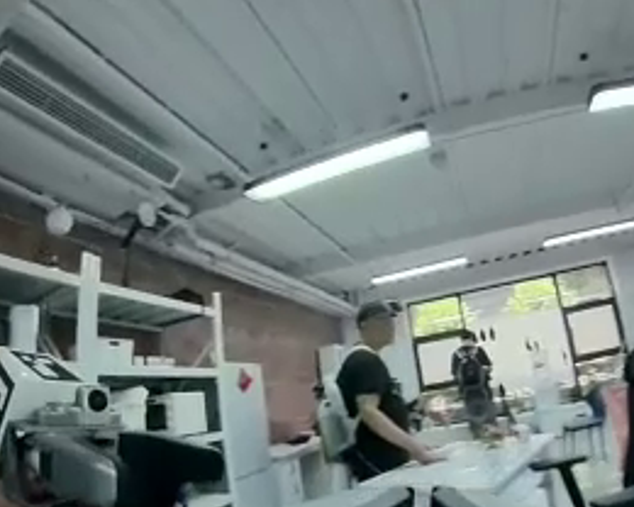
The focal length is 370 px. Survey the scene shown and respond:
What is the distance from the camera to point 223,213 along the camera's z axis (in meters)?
3.56

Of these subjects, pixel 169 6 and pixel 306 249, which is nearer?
pixel 169 6

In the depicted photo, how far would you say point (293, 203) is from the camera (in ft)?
11.48

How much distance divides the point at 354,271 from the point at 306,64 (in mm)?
3214

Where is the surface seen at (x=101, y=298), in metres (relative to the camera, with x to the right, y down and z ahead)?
(-1.237, 0.226, 2.060)

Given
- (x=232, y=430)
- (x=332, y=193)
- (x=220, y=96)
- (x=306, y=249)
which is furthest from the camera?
(x=306, y=249)

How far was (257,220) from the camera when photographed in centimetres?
375.4

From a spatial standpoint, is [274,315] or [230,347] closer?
[230,347]

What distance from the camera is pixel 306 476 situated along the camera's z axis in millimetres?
3384

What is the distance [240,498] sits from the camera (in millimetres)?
2334

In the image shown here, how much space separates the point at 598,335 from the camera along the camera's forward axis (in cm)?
387.4

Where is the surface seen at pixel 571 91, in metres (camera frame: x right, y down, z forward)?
(1.605, -1.146, 1.990)

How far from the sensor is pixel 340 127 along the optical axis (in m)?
2.58

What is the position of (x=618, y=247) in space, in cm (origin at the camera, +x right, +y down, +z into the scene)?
(404.2, -20.2, 395.2)

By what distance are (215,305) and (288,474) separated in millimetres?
1645

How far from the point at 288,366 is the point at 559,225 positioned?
387.5 cm

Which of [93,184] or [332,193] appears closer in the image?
[93,184]

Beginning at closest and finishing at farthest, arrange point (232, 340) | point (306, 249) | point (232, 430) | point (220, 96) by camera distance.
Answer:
point (220, 96) < point (232, 430) < point (232, 340) < point (306, 249)

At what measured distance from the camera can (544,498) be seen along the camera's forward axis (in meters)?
1.28

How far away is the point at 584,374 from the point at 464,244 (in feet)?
8.12

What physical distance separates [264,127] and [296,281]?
2.26 meters

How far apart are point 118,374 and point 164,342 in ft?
3.76

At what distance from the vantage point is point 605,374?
3722mm
